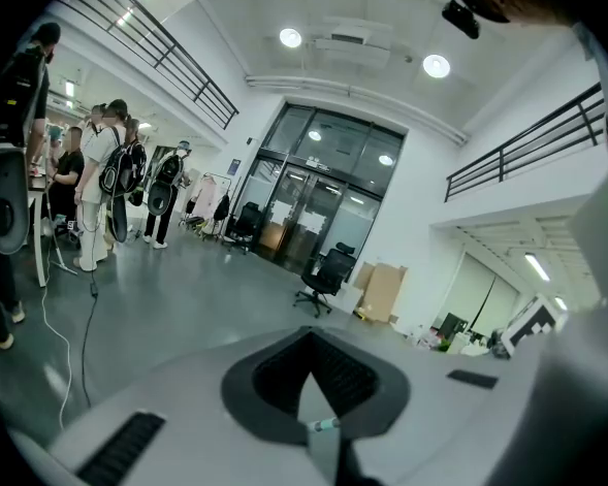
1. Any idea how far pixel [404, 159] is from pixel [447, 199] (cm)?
120.3 cm.
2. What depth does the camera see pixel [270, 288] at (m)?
2.252 m.
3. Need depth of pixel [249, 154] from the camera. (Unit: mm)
3167 mm.
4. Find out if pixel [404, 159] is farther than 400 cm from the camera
No.
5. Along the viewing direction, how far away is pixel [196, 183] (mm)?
2895 mm.
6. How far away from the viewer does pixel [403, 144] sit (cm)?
282.3 cm.
